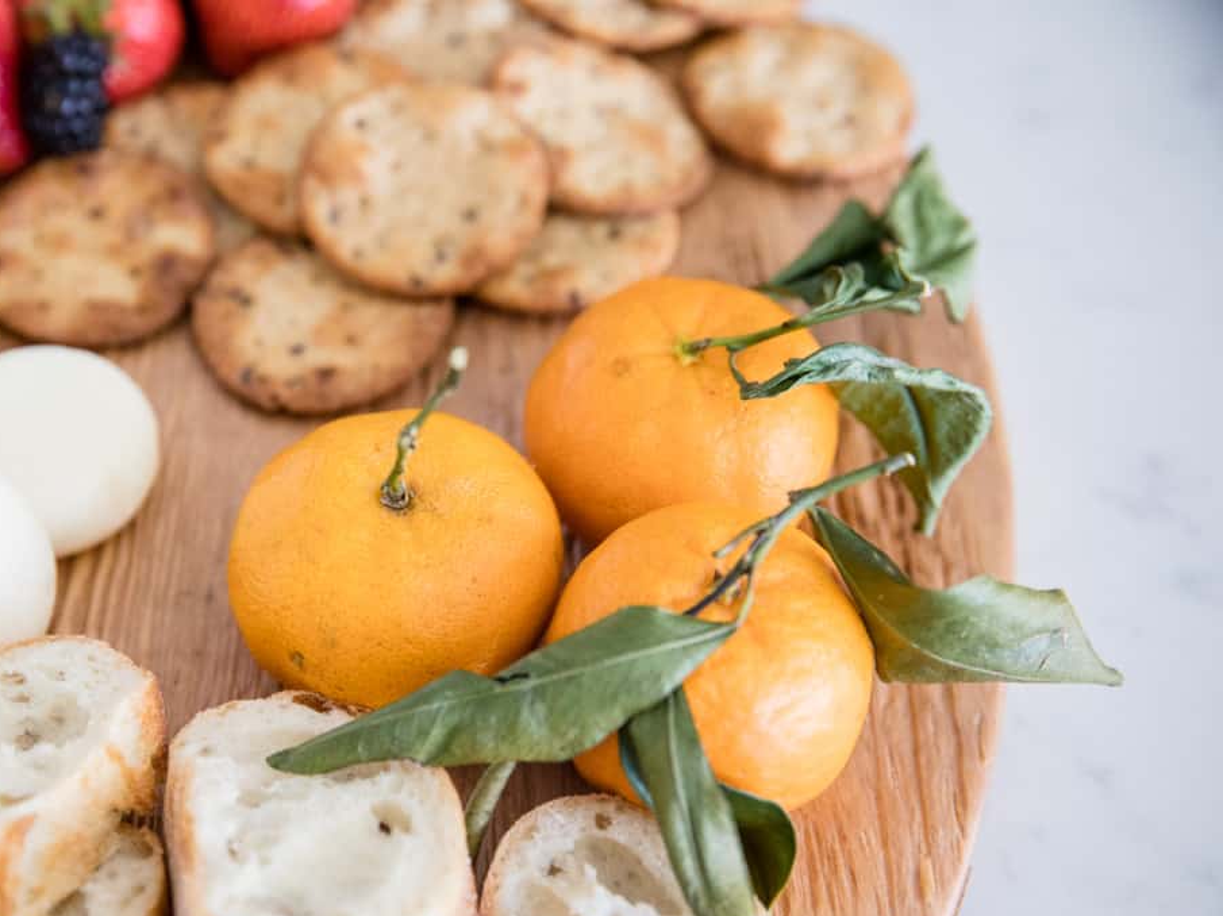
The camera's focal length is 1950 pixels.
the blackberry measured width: 19mm
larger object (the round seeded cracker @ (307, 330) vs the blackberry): the round seeded cracker
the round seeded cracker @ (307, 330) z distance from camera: 423mm
